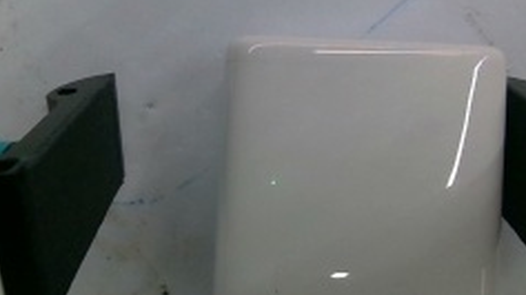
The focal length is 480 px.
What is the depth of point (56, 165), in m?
0.069
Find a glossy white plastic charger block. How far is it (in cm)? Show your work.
Position in the image: (358, 231)
Endpoints: (222, 186), (501, 201)
Span in the image = sqrt((501 - 222)^2 + (201 - 186)^2) = 279 px
True span: about 4.3 cm
Depth = focal length * true span / span in the image = 480 * 4.3 / 279 = 7.4 cm
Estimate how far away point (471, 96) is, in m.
0.073
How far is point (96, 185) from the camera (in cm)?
8.4
